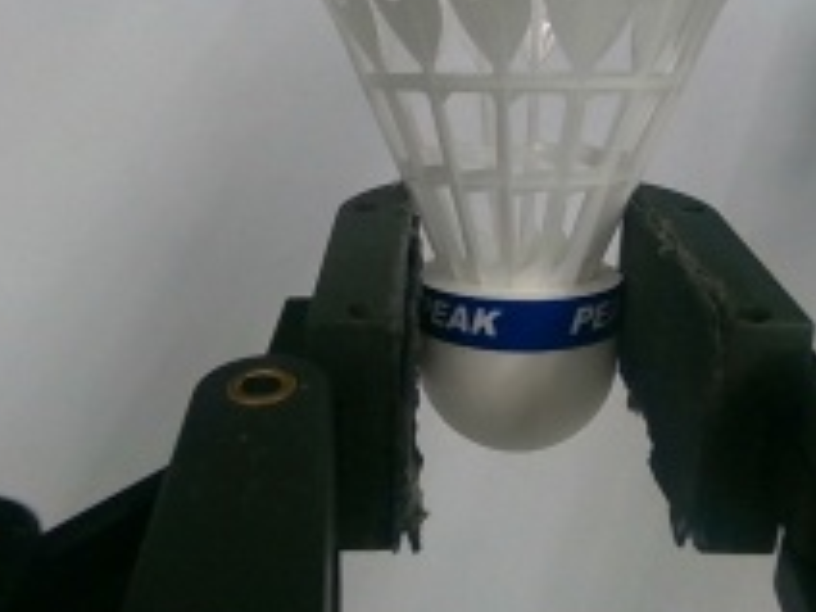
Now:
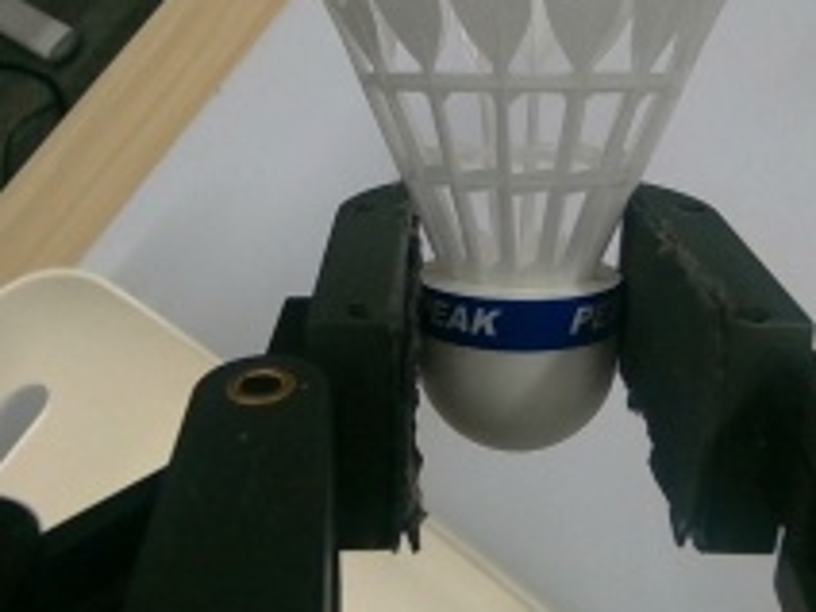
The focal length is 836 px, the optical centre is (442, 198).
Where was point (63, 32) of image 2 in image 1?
out of view
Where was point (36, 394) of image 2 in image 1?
out of view
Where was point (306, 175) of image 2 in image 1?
out of view
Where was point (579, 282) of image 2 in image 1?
moved
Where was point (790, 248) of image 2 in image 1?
out of view
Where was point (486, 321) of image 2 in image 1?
moved
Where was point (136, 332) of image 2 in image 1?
out of view
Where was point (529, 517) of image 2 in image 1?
out of view
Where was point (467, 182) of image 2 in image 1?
moved
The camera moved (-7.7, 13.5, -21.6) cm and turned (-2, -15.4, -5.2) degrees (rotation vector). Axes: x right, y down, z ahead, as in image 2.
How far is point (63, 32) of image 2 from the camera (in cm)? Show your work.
Same point in image 1: out of view, so can't triangulate
Depth ≈ 143.1 cm
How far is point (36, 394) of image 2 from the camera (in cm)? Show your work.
Same point in image 1: out of view, so can't triangulate
Depth ≈ 32.2 cm
